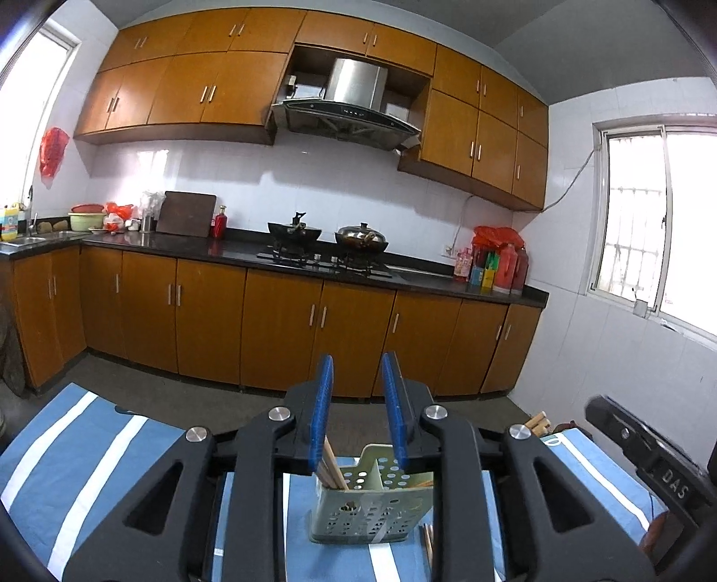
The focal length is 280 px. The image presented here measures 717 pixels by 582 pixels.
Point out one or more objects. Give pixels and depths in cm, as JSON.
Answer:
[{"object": "counter", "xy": [314, 269], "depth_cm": 133.1}, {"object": "pale green perforated utensil holder", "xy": [369, 502], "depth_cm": 21.0}]

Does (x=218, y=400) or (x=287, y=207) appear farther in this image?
(x=287, y=207)

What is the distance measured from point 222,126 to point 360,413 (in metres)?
1.827

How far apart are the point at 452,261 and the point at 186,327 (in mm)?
1864

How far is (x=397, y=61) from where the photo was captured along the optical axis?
1279mm

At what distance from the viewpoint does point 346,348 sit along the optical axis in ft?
4.723

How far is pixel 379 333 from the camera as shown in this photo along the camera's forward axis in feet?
4.774

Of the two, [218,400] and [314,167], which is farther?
[314,167]

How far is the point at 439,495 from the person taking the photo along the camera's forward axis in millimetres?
50

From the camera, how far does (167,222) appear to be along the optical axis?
4.932 feet

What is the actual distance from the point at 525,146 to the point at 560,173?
34.4 centimetres

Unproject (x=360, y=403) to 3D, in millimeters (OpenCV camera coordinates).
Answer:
(22, 672, 1568)

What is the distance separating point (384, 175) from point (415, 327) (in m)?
1.060

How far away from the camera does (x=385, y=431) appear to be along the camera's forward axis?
1.337 metres

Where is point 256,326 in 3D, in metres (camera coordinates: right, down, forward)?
(-0.503, 0.177, 1.314)

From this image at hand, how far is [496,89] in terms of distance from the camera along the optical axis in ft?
4.666

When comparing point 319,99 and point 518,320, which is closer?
point 319,99

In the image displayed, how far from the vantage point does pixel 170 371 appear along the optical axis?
1271mm
